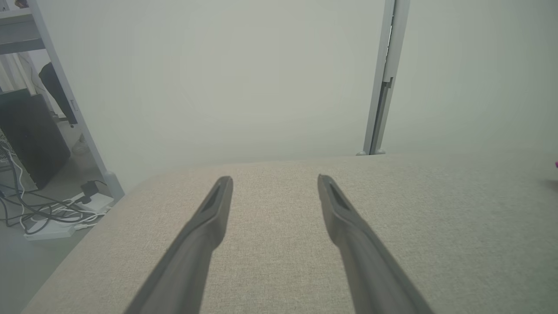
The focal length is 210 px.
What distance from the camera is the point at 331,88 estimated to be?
0.711 meters

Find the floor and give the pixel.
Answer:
[25, 262]

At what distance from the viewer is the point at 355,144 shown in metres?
0.816

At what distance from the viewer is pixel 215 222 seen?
79 millimetres

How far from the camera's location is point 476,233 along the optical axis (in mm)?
284

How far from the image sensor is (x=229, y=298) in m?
0.232

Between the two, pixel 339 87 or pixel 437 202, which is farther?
pixel 339 87

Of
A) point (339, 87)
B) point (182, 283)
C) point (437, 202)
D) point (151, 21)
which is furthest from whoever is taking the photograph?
point (339, 87)

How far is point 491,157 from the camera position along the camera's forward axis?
1.585 ft

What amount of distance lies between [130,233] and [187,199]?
3.99 inches

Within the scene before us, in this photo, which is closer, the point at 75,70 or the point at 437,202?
the point at 437,202

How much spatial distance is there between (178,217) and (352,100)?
2.138ft

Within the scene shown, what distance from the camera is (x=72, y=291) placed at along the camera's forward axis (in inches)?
9.72

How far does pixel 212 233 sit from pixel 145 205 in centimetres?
39.0

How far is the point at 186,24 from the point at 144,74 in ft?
0.644

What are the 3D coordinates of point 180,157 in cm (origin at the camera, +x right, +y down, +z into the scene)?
(-36.1, -3.5, 76.1)

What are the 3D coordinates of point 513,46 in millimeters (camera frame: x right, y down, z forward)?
(789, -409, 668)

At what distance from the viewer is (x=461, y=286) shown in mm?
228
